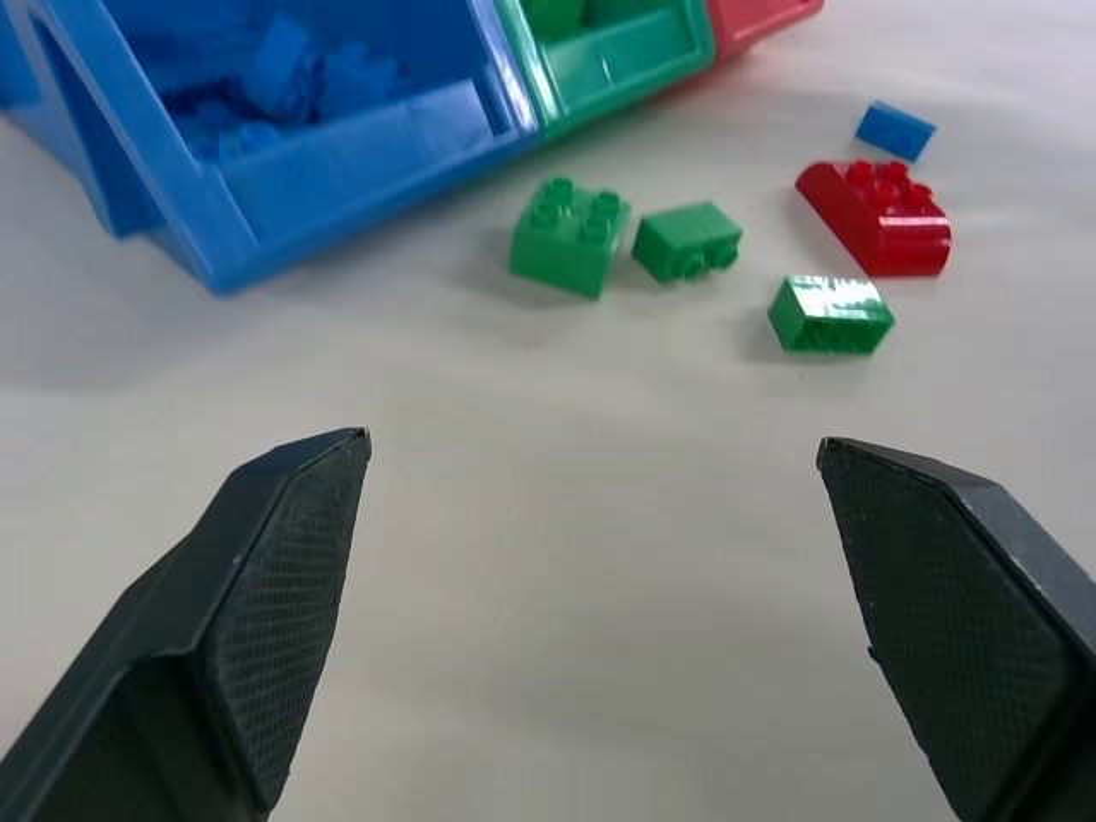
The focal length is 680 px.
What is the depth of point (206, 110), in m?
0.228
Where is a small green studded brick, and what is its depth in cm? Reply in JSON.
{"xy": [690, 240], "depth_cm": 21.5}
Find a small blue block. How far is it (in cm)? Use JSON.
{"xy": [893, 129], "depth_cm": 30.1}
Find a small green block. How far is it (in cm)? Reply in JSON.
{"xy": [819, 315], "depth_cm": 19.9}
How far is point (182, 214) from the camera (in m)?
0.153
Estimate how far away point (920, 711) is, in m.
0.074
